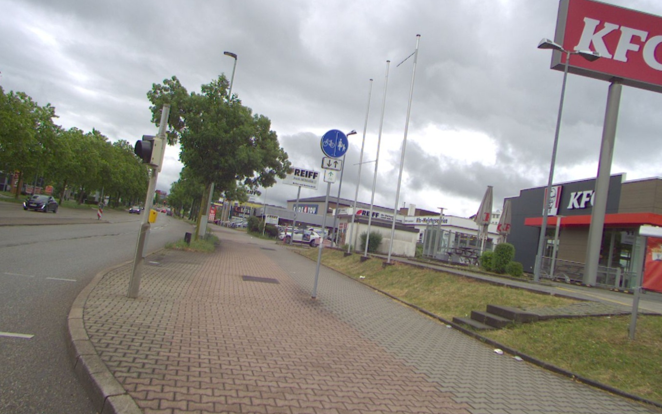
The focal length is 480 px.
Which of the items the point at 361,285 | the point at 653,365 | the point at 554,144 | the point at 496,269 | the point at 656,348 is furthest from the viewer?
the point at 496,269

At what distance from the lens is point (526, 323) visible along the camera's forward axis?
8.19 m

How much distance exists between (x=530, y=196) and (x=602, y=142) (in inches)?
476

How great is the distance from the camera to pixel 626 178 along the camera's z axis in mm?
24785

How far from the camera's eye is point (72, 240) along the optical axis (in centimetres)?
1783

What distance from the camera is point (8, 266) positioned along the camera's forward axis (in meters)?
9.42

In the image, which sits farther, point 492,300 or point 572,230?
point 572,230

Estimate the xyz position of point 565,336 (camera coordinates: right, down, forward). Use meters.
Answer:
(3.66, 1.94, 7.58)

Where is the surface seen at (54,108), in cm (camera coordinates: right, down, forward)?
(-3270, -1113, 5695)

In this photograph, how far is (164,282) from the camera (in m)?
9.58

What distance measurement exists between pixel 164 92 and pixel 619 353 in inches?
1114

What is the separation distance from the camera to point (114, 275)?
9.39m

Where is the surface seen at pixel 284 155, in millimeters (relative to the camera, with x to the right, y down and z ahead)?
(-2766, -2885, 28502)

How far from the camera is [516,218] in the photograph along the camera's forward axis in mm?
34900

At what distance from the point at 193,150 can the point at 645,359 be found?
63.1 feet

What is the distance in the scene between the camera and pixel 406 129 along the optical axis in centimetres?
1778

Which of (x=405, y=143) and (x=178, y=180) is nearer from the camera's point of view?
(x=405, y=143)

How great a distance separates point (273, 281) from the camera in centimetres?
1257

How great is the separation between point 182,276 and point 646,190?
72.8 feet

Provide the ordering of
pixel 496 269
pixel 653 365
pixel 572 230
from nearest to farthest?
pixel 653 365 < pixel 496 269 < pixel 572 230

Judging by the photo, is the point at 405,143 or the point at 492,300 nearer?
the point at 492,300

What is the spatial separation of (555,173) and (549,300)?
720 cm

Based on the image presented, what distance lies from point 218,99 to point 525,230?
22.5 m
